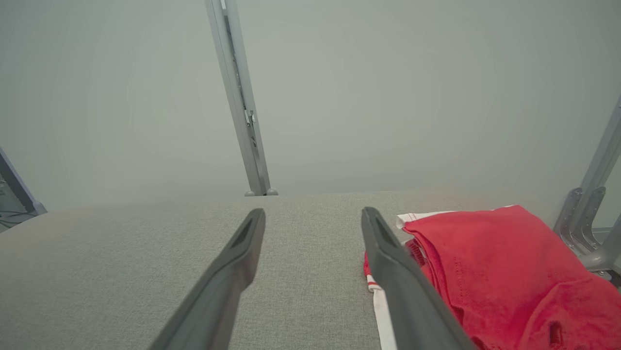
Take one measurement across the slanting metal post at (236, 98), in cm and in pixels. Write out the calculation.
Physical size: about 7.6 cm
Endpoints: (228, 100), (252, 95)
Size in pixels = sqrt((252 - 228)^2 + (100 - 95)^2) = 25 px
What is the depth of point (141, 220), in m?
0.457
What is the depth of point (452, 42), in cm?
58.8
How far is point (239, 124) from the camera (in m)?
0.733
